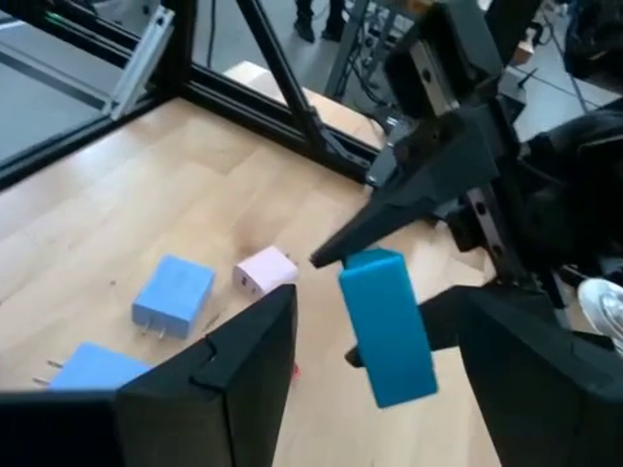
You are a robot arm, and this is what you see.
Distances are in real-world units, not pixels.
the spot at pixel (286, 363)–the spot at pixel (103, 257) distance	339 mm.
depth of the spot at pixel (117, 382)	284 mm.
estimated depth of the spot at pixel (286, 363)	92 mm.
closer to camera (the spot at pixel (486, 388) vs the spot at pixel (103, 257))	The spot at pixel (486, 388).
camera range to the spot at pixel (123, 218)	418 mm.
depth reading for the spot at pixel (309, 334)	382 mm.
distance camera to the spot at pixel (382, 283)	100 mm.
